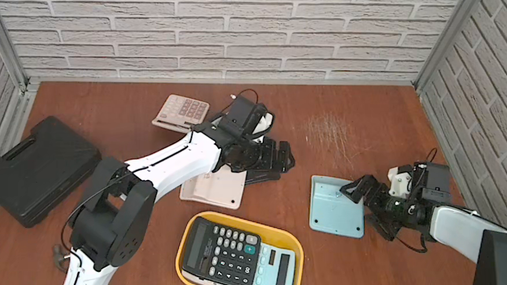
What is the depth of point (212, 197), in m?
0.97
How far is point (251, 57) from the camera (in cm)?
120.7
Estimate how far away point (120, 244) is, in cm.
54.7
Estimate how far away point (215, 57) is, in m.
1.20
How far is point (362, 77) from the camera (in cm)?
126.6
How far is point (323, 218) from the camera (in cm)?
95.3
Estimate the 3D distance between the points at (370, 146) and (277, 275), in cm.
45.2
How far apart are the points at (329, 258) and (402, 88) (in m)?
0.61
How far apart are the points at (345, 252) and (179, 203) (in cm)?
38.5
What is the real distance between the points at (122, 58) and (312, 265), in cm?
74.1
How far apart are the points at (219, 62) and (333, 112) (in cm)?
35.1
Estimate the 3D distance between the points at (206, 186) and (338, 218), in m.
0.31
